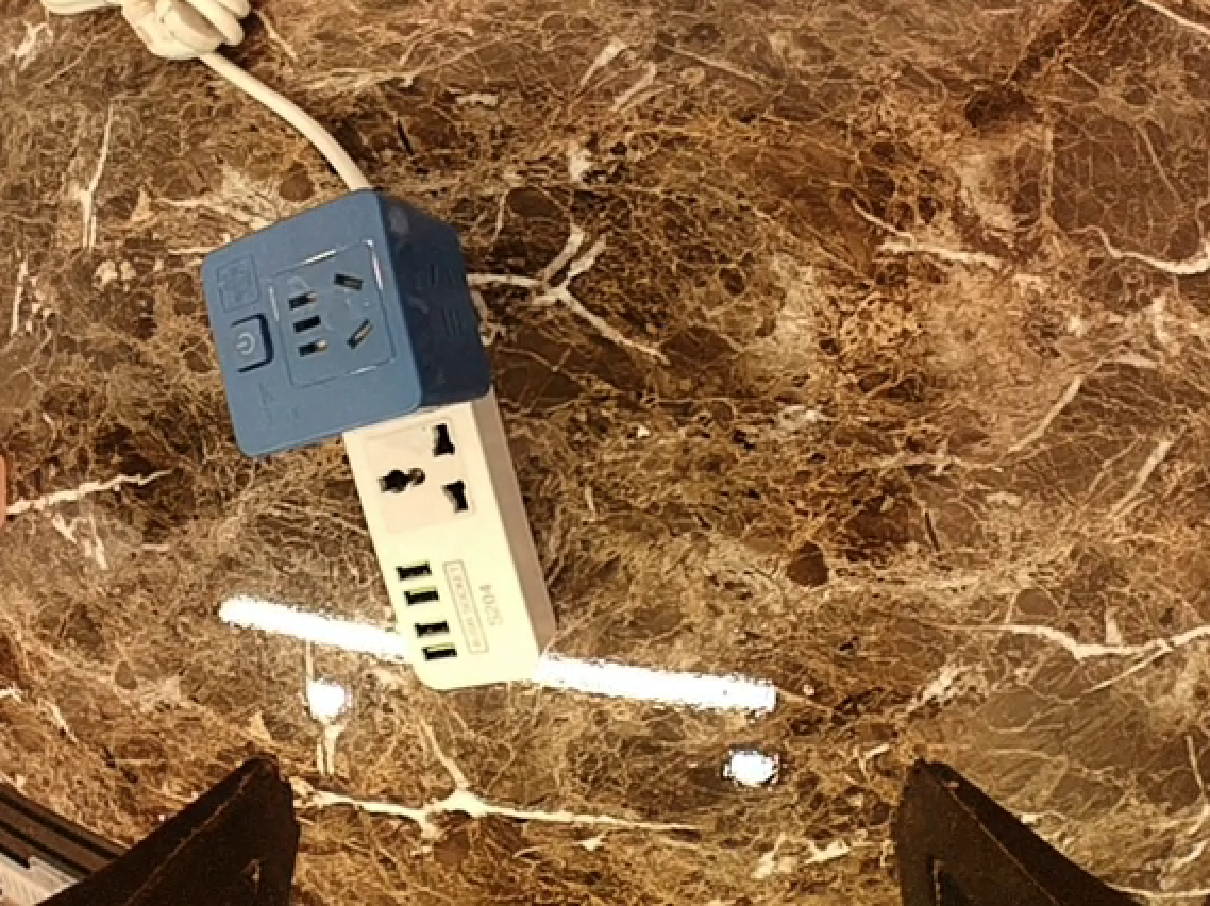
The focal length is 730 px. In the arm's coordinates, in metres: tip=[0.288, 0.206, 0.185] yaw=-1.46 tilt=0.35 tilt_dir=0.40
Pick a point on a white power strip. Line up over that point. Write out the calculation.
White power strip: pixel (434, 475)
Spot straight below the gripper: (649, 532)
Gap right in the picture ≈ -0.071 m
Gap up in the picture ≈ 0.024 m
Picture right, in the arm's axes = (cos(yaw), sin(yaw)) = (cos(-1.46), sin(-1.46)) = (0.111, -0.994)
Picture up, in the arm's axes = (-sin(yaw), cos(yaw)) = (0.994, 0.111)
Move = gap right · picture right + gap up · picture up = -0.071 · (0.111, -0.994) + 0.024 · (0.994, 0.111) = (0.016, 0.073) m
New position = tip + move = (0.288, 0.206) + (0.016, 0.073) = (0.304, 0.279) m
Distance to move = √(0.016² + 0.073²) = 0.075 m
Lined up already (within 0.02 m)? 0.075 ≥ 0.02, so no
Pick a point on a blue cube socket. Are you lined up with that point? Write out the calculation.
Blue cube socket: pixel (345, 326)
Spot straight below the gripper: (649, 532)
Gap right in the picture ≈ -0.073 m
Gap up in the picture ≈ 0.071 m
Picture right, in the arm's axes = (cos(yaw), sin(yaw)) = (cos(-1.46), sin(-1.46)) = (0.111, -0.994)
Picture up, in the arm's axes = (-sin(yaw), cos(yaw)) = (0.994, 0.111)
Move = gap right · picture right + gap up · picture up = -0.073 · (0.111, -0.994) + 0.071 · (0.994, 0.111) = (0.062, 0.080) m
New position = tip + move = (0.288, 0.206) + (0.062, 0.080) = (0.350, 0.286) m
Distance to move = √(0.062² + 0.080²) = 0.101 m
Lined up (within 0.02 m)? 0.101 ≥ 0.02, so no
